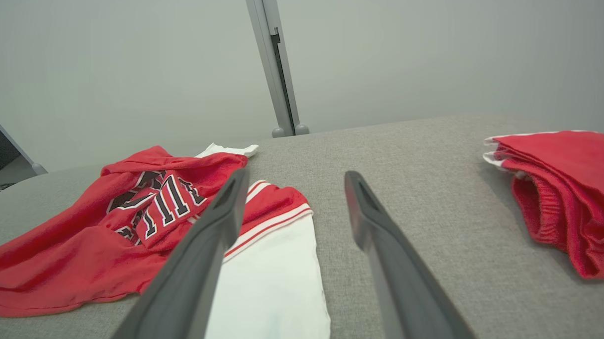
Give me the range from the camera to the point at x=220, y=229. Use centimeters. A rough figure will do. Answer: 8 centimeters.
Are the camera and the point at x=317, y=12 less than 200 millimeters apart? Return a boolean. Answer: False
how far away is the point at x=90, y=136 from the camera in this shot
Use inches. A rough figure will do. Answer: 31 inches.
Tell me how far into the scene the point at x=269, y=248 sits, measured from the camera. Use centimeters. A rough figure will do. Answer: 22 centimeters.
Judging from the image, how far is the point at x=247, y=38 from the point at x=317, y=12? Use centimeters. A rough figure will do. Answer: 18 centimeters.
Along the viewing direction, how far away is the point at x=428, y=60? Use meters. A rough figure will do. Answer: 0.58 meters.
